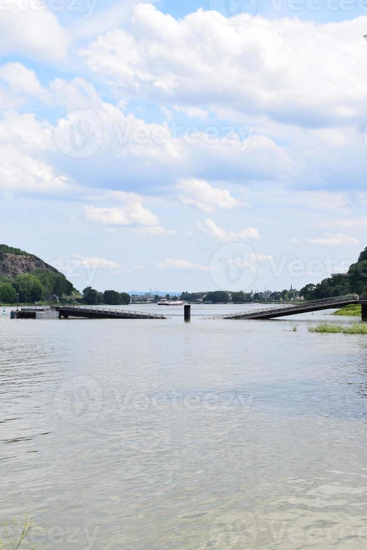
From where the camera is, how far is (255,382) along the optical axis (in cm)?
3525

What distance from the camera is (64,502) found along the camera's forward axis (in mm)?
14305

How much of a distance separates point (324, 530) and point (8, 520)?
24.3 ft

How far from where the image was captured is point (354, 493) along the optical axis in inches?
584

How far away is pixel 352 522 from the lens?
13.0 metres

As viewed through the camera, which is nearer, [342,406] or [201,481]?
[201,481]

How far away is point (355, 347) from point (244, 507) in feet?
162

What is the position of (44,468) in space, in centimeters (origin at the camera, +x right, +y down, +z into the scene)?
(-431, 597, 1708)

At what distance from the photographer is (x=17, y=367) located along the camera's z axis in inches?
1743

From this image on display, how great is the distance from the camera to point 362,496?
14.6 m

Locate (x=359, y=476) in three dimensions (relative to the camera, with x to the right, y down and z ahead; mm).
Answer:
(5172, 5896, 16203)

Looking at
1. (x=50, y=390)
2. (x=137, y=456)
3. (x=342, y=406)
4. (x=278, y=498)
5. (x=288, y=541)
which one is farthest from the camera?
(x=50, y=390)

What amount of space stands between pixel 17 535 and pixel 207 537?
4.27m

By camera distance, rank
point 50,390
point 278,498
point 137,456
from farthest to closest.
point 50,390 → point 137,456 → point 278,498

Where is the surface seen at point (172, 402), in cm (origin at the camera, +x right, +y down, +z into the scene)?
(-55, 643, 2786)

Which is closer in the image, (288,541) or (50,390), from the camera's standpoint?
(288,541)

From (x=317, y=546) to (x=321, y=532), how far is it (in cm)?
76

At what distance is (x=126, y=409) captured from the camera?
26.1 metres

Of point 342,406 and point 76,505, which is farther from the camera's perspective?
point 342,406

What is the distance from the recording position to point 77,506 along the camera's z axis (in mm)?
14008

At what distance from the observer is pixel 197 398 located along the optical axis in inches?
1152

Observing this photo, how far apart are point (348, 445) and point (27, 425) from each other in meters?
12.6

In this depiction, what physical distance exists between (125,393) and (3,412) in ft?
25.2
